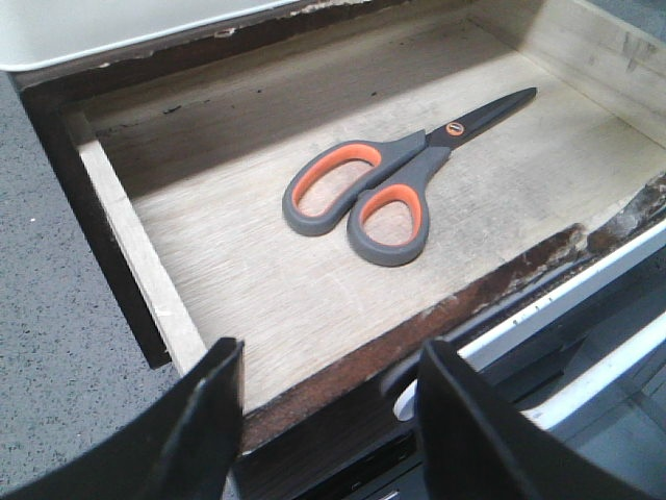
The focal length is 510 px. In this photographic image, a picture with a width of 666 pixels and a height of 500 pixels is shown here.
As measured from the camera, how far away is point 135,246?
18.8cm

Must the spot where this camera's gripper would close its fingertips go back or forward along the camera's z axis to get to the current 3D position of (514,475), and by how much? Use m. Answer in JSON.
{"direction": "back", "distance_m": 0.050}

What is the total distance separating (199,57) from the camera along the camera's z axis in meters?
0.22

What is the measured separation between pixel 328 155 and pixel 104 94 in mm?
115

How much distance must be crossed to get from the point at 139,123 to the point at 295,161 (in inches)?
3.66

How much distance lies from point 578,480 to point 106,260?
246 mm

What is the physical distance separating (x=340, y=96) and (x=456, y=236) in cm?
12.7

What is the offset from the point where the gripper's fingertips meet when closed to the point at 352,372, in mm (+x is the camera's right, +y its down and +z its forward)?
(6, 7, 26)

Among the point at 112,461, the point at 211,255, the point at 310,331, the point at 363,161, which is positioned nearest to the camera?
the point at 112,461

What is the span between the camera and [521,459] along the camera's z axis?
0.07 m

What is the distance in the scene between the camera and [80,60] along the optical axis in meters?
0.20

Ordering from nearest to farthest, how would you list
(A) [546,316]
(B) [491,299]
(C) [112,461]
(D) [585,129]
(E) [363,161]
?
1. (C) [112,461]
2. (B) [491,299]
3. (A) [546,316]
4. (E) [363,161]
5. (D) [585,129]

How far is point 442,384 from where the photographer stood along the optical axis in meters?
0.10

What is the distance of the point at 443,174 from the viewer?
0.941 feet

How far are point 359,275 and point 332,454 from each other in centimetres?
8.7

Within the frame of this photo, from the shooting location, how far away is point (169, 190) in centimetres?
26.6

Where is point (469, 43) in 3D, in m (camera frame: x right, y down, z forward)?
(0.099, -0.135, 0.376)

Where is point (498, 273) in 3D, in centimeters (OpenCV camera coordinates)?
(5.4, 1.4, 16.7)

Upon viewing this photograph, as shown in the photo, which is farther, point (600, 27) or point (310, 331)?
point (600, 27)

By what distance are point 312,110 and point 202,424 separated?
25.8cm

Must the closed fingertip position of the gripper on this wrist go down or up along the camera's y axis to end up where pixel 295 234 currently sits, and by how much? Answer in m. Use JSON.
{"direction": "up", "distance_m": 0.030}

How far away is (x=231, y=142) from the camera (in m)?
0.29

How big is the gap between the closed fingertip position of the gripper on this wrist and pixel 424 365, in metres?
0.02

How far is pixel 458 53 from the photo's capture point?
0.37 meters

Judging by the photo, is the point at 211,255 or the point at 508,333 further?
the point at 211,255

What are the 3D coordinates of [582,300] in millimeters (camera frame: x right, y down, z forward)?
(100, 29, 208)
